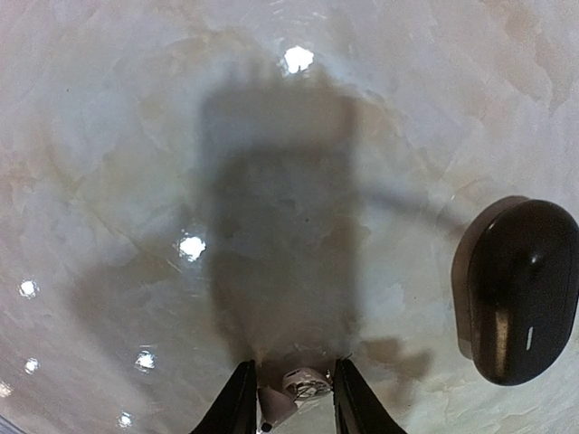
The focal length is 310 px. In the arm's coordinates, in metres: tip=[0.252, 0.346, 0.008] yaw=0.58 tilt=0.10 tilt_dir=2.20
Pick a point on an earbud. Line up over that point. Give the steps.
Earbud: at (294, 391)
Spot straight below the gripper: (294, 374)
Offset right in the picture: about 0.000 m
Offset up in the picture: about -0.001 m
Picture right, in the arm's axes = (cos(yaw), sin(yaw)) = (cos(0.58), sin(0.58)) = (0.836, 0.548)
Picture up, in the arm's axes = (-sin(yaw), cos(yaw)) = (-0.548, 0.836)
Move = offset right * picture right + offset up * picture up = 0.000 * (0.836, 0.548) + (-0.001) * (-0.548, 0.836) = (0.001, -0.001) m
New position = tip + move = (0.252, 0.346) + (0.001, -0.001) = (0.253, 0.345) m
Length of the move = sqrt(0.001^2 + (-0.001)^2) = 0.001 m
Lined up to begin with (within 0.02 m)? 0.001 < 0.02, so yes
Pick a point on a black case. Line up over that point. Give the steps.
Black case: at (525, 289)
Spot straight below the gripper: (294, 374)
Offset right in the picture: about 0.058 m
Offset up in the picture: about 0.042 m
Picture right, in the arm's axes = (cos(yaw), sin(yaw)) = (cos(0.58), sin(0.58)) = (0.836, 0.548)
Picture up, in the arm's axes = (-sin(yaw), cos(yaw)) = (-0.548, 0.836)
Move = offset right * picture right + offset up * picture up = 0.058 * (0.836, 0.548) + 0.042 * (-0.548, 0.836) = (0.025, 0.067) m
New position = tip + move = (0.252, 0.346) + (0.025, 0.067) = (0.277, 0.413) m
Length of the move = sqrt(0.025^2 + 0.067^2) = 0.072 m
Lined up to begin with (within 0.02 m)? 0.072 >= 0.02, so no
